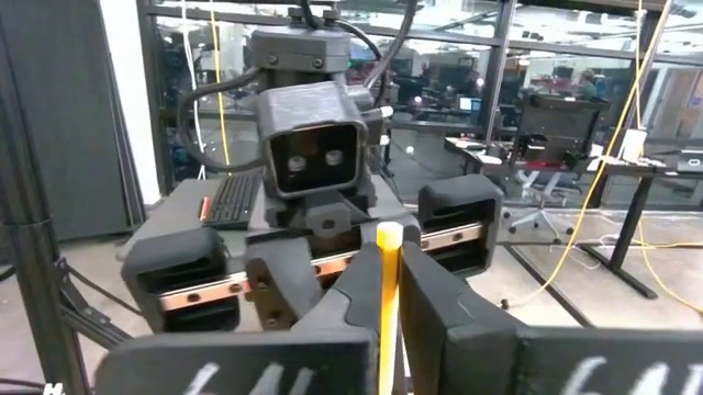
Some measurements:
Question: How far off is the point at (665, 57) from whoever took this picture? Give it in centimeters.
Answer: 364.0 cm.

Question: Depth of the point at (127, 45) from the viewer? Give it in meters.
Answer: 2.914 m.

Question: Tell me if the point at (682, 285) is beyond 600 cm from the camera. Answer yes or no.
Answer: No.

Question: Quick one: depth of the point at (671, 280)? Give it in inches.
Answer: 108.4 in.

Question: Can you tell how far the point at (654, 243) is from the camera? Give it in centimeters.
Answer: 335.3 cm.

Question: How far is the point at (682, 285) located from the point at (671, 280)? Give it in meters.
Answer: 0.071 m.

